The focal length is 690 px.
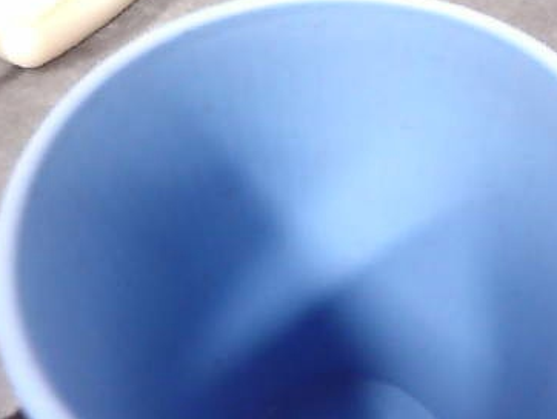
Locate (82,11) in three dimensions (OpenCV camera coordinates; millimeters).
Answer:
(-75, -76, 276)

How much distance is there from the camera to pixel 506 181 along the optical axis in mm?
111

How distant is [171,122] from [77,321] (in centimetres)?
3.4

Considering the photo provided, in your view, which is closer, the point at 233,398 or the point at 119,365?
the point at 119,365

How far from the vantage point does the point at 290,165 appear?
0.13 metres

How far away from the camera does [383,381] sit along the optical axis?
0.551 feet

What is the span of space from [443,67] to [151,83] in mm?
45

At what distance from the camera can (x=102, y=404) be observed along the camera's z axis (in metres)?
0.10

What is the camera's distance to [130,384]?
112 millimetres

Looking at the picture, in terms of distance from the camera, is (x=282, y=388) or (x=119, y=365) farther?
(x=282, y=388)

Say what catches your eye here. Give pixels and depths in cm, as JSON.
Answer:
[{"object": "empty cup", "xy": [326, 288], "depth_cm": 15.0}]

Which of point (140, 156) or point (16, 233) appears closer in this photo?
point (16, 233)

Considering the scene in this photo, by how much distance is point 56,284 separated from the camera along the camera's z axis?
95 mm

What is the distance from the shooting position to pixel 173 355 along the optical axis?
12.9 centimetres

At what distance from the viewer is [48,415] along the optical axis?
0.07 metres

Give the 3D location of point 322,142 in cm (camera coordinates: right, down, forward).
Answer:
(0.8, -1.2, 12.6)

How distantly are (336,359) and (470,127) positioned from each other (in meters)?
0.07
